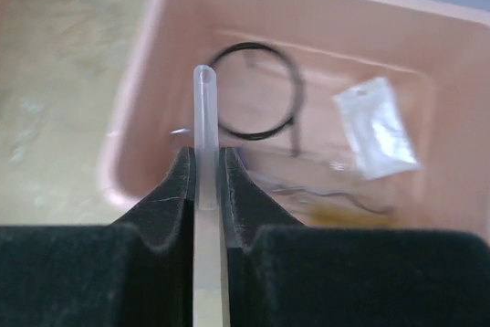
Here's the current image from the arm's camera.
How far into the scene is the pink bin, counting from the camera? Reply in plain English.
The camera depth at the pink bin is 36.6 centimetres.
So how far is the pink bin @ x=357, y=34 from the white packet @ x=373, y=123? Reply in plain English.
distance from the pink bin @ x=357, y=34 to the white packet @ x=373, y=123 is roughly 10.4 centimetres
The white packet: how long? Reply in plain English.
A ruler laid along the white packet would read about 10.0 centimetres.
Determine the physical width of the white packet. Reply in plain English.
The white packet is roughly 5.7 centimetres across.
